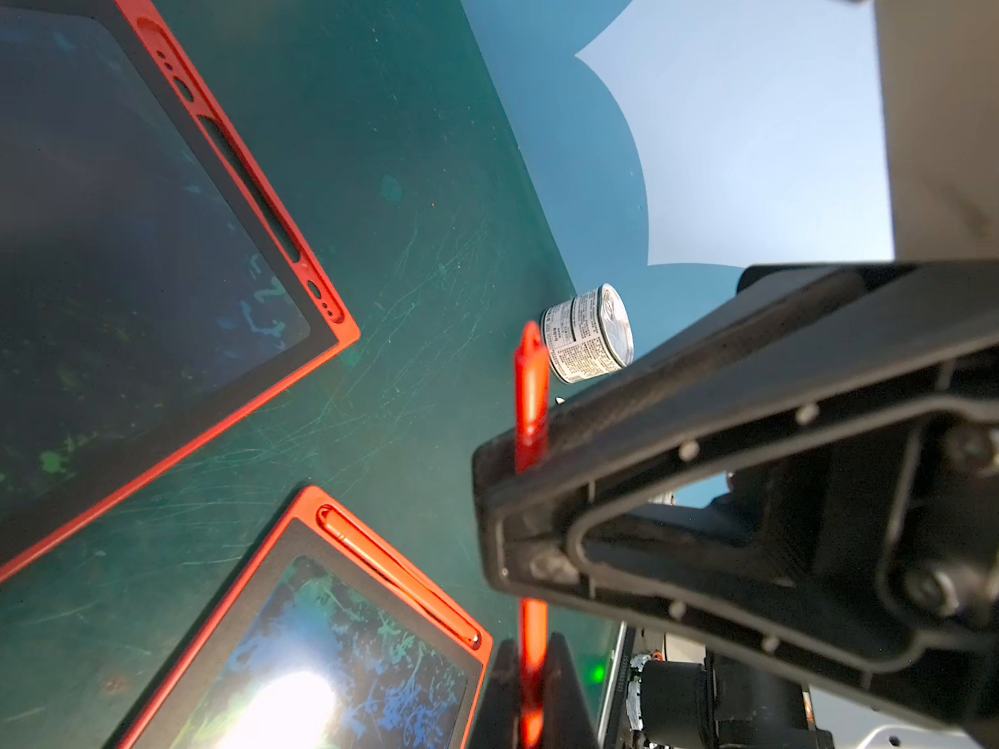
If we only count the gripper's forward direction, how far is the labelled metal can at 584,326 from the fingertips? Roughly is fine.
Around 0.28 m to go.
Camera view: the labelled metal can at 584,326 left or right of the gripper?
From what I can see, right.
